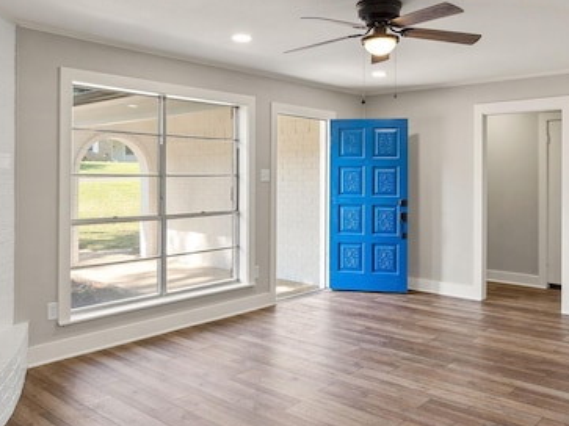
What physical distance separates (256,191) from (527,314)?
312 cm

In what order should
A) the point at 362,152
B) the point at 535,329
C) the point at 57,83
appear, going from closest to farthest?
1. the point at 57,83
2. the point at 535,329
3. the point at 362,152

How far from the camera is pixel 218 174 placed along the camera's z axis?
5634mm

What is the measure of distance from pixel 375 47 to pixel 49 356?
3.30 metres

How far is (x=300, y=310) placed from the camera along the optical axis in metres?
5.62

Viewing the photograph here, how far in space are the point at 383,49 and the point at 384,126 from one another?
319 centimetres

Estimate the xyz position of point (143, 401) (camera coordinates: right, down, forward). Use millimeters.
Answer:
(-870, 1163, 3364)

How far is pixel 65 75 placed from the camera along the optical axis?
4.08 meters

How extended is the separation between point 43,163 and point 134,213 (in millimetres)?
1029

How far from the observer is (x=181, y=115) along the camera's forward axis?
5.83 m

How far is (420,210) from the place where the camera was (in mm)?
6549

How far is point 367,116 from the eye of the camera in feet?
23.0

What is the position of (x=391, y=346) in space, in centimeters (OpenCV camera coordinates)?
(89, 110, 440)

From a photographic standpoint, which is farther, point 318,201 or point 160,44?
point 318,201

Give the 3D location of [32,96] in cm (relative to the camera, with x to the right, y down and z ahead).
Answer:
(-189, -88, 394)

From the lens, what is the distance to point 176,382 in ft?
12.0

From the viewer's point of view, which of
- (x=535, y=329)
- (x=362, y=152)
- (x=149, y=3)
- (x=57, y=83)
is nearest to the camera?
(x=149, y=3)

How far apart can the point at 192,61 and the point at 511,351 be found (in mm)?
3798

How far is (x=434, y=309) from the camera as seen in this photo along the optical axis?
5.66 metres

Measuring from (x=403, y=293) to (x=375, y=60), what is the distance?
3637mm

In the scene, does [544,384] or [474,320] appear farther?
[474,320]

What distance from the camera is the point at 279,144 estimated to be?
7309mm

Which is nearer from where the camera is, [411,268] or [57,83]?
[57,83]
